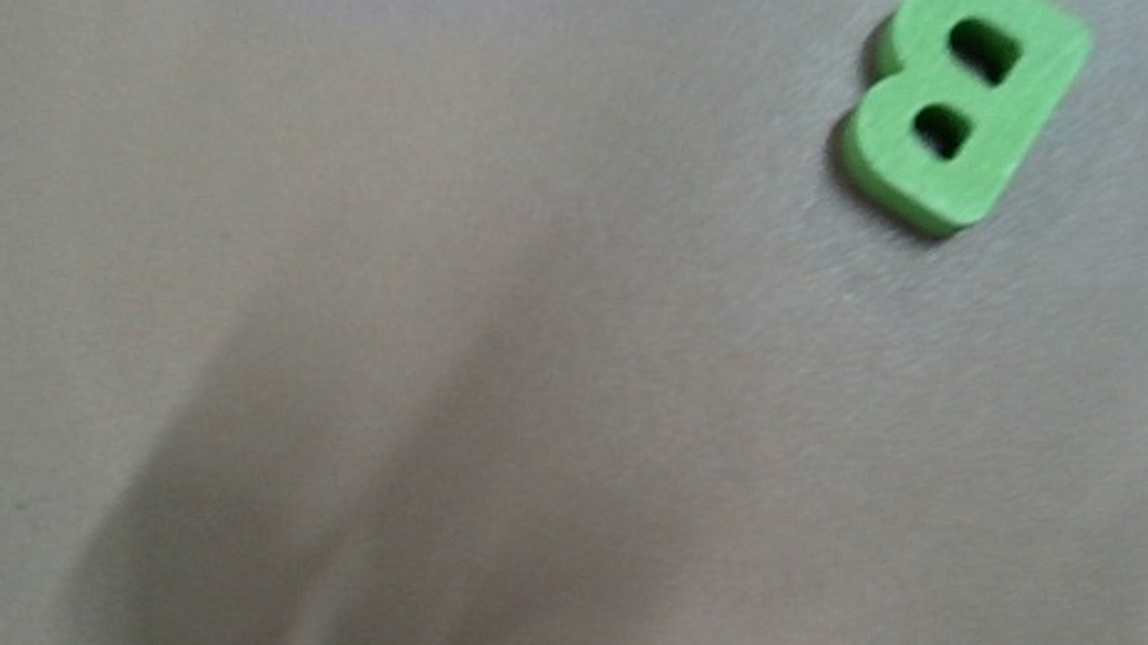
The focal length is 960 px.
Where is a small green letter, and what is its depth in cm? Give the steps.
Position in the image: (980, 55)
Opposite edges: (879, 48), (1029, 144)
Apparent size = √((1029 − 879)² + (144 − 48)²) = 178 px
Real size ≈ 2.4 cm
Distance = focal length × real size ÷ apparent size = 960 × 2.4 ÷ 178 = 12.9 cm
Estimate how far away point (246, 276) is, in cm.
13.9
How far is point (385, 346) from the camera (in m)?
0.139
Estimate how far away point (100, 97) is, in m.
0.139
